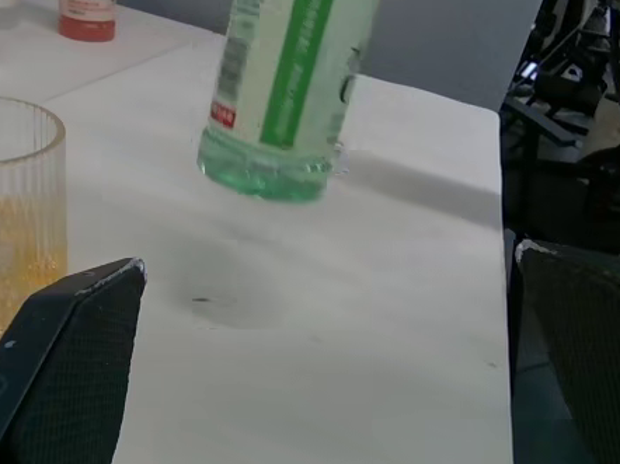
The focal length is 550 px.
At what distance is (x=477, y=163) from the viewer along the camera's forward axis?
539mm

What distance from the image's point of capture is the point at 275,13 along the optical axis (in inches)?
8.77

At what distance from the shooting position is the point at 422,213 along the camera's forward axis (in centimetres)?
42.9

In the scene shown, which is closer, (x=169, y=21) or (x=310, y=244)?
(x=310, y=244)

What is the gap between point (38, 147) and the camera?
0.23 metres

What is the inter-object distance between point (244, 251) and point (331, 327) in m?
0.08

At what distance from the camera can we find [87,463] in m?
0.07

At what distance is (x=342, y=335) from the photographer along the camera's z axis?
0.29 metres

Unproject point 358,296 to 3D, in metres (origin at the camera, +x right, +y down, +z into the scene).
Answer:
(0.027, 0.037, 0.324)

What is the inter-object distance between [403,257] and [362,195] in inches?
3.11

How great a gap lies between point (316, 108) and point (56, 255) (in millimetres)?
130

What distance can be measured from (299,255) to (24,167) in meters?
0.18

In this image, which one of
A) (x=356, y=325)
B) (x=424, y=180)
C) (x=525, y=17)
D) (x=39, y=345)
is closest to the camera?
(x=39, y=345)

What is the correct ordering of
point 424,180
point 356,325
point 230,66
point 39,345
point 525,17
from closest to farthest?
point 39,345 < point 230,66 < point 356,325 < point 424,180 < point 525,17

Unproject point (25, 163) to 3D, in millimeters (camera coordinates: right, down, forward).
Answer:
(-105, -25, 196)

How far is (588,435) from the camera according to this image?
83 mm

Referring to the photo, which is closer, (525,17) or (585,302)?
(585,302)

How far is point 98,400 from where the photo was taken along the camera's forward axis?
0.08m

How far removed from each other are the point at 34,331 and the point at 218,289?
23.6cm

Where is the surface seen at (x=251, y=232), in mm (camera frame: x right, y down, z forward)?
(-38, 0, 355)

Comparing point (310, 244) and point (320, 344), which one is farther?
point (310, 244)

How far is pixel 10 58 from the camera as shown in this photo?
50.3cm

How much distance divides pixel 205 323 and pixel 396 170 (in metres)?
0.26
